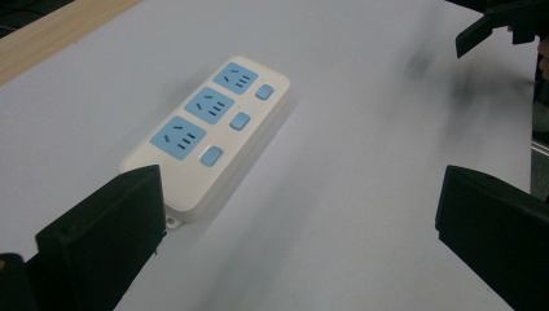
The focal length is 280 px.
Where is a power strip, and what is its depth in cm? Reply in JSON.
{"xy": [198, 144], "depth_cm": 23.2}
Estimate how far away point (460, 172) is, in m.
0.08
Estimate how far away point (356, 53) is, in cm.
35.9
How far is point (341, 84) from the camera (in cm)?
32.8
